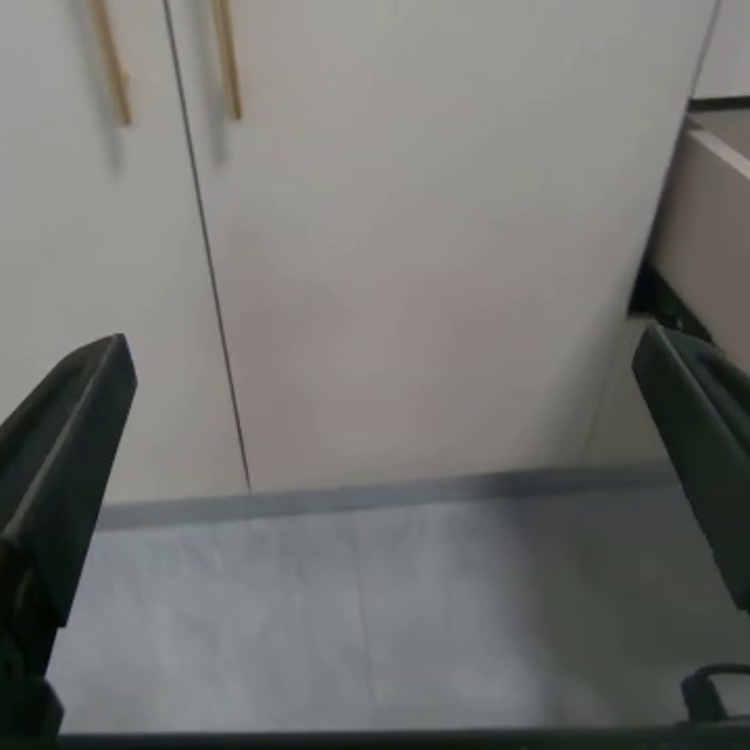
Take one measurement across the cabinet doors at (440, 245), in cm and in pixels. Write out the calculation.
Physical size ≈ 38.8 cm
Opposite edges: (211, 245), (640, 245)
Size in the image = 640 − 211 = 429 px
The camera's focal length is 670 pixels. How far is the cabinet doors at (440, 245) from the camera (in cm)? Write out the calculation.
Distance = focal length × physical size / size in the image = 670 × 38.8 / 429 = 60.6 cm
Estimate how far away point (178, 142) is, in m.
0.507
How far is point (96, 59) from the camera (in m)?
0.462
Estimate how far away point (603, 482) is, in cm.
90.7
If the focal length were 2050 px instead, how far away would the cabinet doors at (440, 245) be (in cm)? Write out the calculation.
Distance = focal length × physical size / size in the image = 2050 × 38.8 / 429 = 185.4 cm
